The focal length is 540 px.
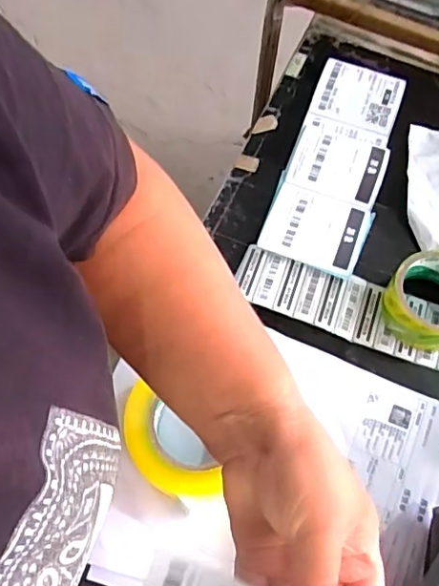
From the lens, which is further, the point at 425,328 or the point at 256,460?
the point at 425,328

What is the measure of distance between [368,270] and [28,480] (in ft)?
1.494

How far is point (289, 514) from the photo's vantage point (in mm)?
261

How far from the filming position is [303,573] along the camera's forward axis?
0.253 metres

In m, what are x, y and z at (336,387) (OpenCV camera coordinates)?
(0.112, 0.091, 0.509)

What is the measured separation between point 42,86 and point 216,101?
167.2 cm

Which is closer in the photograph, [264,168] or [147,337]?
[147,337]

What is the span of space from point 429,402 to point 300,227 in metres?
0.222

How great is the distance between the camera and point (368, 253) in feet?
1.944

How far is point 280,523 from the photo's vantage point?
263 mm

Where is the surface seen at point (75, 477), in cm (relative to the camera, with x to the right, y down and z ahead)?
(-6.3, 8.2, 23.5)

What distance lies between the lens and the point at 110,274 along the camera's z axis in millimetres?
325

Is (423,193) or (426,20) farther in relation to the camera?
(426,20)

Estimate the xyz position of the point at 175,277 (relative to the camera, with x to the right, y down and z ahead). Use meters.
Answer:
(-0.025, -0.008, 0.309)

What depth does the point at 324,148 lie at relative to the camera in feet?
2.087

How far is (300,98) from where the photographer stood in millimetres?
689

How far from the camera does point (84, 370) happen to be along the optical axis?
0.246 metres

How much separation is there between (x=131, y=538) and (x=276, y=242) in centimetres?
31.9

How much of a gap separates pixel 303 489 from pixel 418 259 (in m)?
0.347

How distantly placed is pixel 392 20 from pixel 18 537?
0.758 m

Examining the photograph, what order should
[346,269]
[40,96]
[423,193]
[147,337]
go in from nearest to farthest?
[40,96] < [147,337] < [346,269] < [423,193]

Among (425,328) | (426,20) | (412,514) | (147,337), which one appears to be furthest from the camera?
(426,20)

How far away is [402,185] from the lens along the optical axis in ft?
2.062
